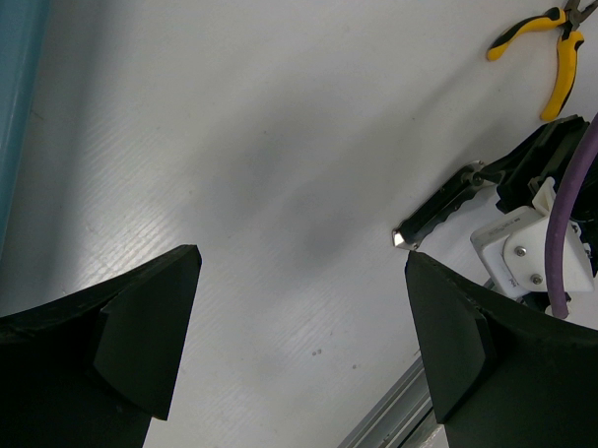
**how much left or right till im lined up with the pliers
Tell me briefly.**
Relative to the jaws, the side-to-side position of the pliers is 253 mm right.

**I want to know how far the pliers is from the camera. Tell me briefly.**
The pliers sits 381 mm from the camera.

